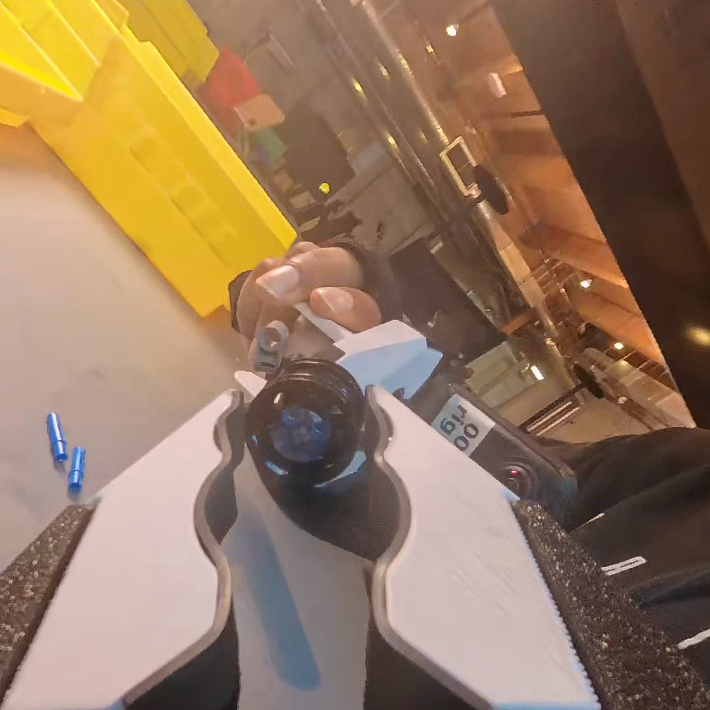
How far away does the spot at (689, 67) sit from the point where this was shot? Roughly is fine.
354 centimetres, roughly.
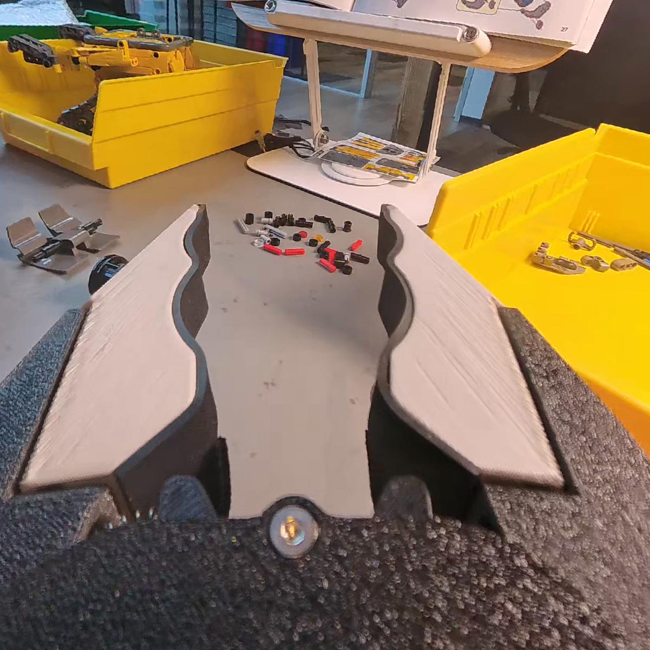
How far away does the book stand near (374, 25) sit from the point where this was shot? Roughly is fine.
33 centimetres, roughly.
